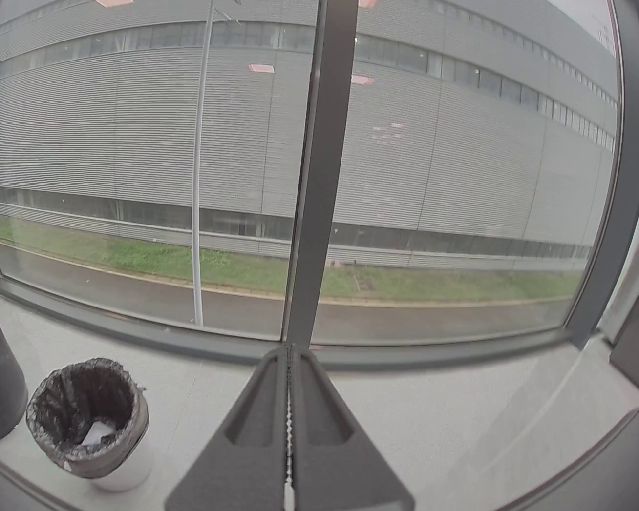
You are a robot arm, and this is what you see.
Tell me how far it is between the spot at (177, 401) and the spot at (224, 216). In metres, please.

Around 0.559 metres, point to point.

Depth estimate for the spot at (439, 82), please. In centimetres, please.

About 58.7 centimetres from the camera.

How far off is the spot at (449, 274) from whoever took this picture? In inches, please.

33.7 inches from the camera.

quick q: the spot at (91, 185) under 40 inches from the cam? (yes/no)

yes

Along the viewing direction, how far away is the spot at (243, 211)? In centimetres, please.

I'd estimate 69.0 centimetres.

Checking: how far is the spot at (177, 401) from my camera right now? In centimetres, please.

62.0 centimetres.

